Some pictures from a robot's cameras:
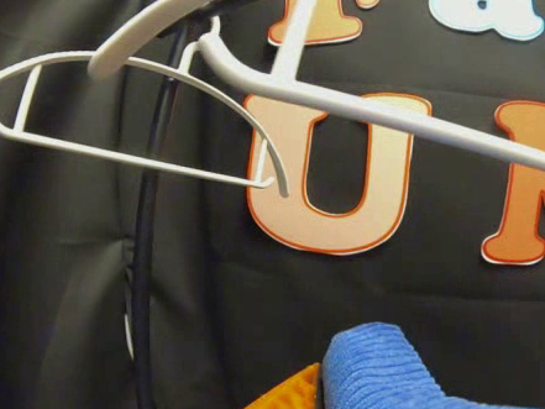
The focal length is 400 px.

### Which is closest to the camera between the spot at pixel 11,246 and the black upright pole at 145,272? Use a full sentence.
Depth-wise, of the spot at pixel 11,246 and the black upright pole at 145,272, the nearer is the black upright pole at 145,272.

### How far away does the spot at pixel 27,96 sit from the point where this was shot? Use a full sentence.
Along the camera's viewing axis, the spot at pixel 27,96 is 0.239 meters out.

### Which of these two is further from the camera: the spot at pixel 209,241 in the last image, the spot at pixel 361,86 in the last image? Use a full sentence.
Between the spot at pixel 209,241 in the last image and the spot at pixel 361,86 in the last image, the object deeper in the scene is the spot at pixel 209,241 in the last image.

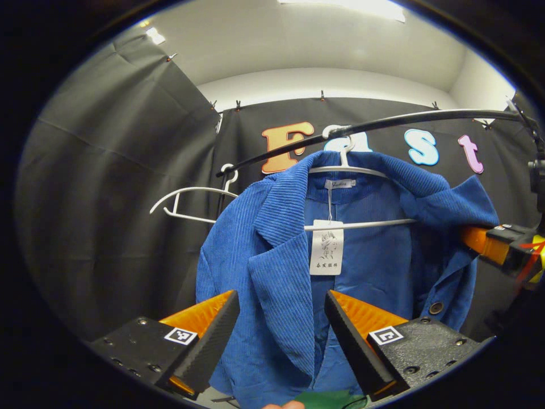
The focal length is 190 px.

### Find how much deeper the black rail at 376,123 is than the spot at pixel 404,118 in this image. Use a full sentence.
How much farther the black rail at 376,123 is than the spot at pixel 404,118 from the camera: 0.036 meters.

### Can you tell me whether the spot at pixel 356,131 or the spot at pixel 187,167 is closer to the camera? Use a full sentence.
Of the two, the spot at pixel 356,131 and the spot at pixel 187,167, the one nearest the camera is the spot at pixel 356,131.

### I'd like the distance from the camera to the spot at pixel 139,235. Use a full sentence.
Relative to the camera, the spot at pixel 139,235 sits at a depth of 0.525 meters.

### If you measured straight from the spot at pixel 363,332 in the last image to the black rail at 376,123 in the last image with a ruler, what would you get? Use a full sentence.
The vector from the spot at pixel 363,332 in the last image to the black rail at 376,123 in the last image has a length of 0.299 meters.

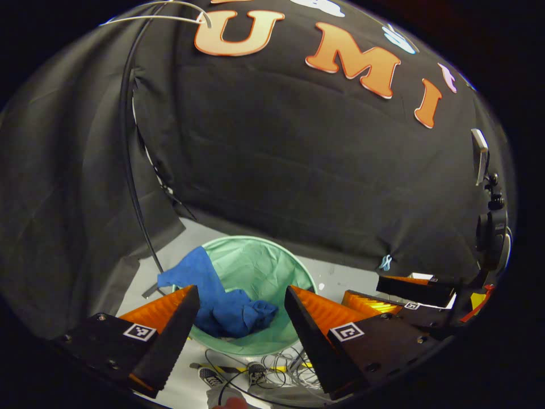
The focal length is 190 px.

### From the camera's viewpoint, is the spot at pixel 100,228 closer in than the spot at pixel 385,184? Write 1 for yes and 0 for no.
1

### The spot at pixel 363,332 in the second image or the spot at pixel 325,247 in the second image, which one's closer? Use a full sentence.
Weighing the spot at pixel 325,247 in the second image against the spot at pixel 363,332 in the second image for camera distance, the nearer is the spot at pixel 363,332 in the second image.

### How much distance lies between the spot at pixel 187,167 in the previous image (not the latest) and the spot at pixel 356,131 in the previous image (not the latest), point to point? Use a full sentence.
Measured in 3D, the distance from the spot at pixel 187,167 in the previous image (not the latest) to the spot at pixel 356,131 in the previous image (not the latest) is 0.792 meters.

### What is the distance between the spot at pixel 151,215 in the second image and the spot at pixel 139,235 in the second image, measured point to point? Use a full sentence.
Measured in 3D, the distance from the spot at pixel 151,215 in the second image to the spot at pixel 139,235 in the second image is 0.105 meters.

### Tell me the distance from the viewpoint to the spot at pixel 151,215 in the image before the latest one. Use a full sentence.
The distance from the camera to the spot at pixel 151,215 in the image before the latest one is 0.590 meters.

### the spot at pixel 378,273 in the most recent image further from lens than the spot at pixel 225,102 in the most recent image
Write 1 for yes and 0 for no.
1

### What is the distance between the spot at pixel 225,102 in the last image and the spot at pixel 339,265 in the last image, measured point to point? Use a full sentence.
The straight-line distance between the spot at pixel 225,102 in the last image and the spot at pixel 339,265 in the last image is 1.209 meters.

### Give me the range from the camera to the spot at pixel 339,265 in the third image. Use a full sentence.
The distance from the camera to the spot at pixel 339,265 in the third image is 1.097 meters.

